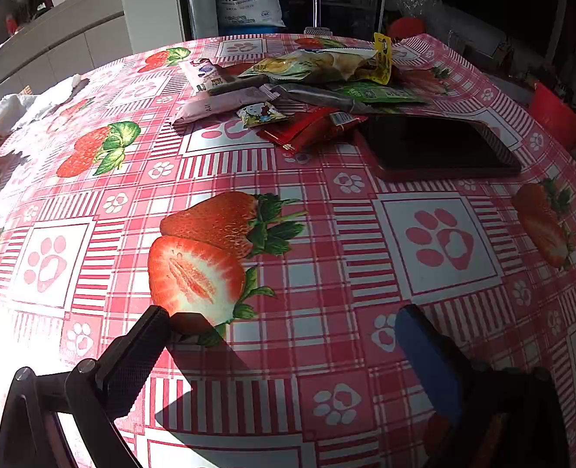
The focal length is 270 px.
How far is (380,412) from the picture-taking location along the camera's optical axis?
0.087 metres

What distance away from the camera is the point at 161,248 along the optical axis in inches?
5.17

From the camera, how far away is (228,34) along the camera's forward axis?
96.7 cm

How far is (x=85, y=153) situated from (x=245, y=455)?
0.260m

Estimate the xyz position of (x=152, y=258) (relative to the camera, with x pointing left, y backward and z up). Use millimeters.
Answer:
(71, -128, -13)

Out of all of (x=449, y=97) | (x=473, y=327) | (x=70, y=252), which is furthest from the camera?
(x=449, y=97)

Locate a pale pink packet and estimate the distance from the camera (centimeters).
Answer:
(219, 106), 19.3 centimeters

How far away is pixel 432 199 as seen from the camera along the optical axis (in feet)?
0.506

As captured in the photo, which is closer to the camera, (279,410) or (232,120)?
(279,410)

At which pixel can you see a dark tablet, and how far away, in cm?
(436, 145), 17.5 cm

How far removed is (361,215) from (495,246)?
9.5cm

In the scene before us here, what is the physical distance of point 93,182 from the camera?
16.4cm

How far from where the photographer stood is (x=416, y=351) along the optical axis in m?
0.084

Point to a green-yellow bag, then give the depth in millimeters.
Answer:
(310, 67), 213 millimeters

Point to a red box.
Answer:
[557, 114]

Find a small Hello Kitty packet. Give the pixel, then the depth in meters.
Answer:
(260,113), 0.184 meters

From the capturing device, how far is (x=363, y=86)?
233 millimetres

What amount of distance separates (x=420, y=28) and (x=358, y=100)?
1.609 metres

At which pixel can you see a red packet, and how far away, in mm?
(310, 130), 169 mm

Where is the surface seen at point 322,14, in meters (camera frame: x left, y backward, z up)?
(-0.185, -1.018, 1.120)

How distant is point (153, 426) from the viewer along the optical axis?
3.14 inches

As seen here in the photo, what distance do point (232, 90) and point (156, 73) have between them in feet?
0.575

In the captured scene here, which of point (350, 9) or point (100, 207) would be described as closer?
point (100, 207)
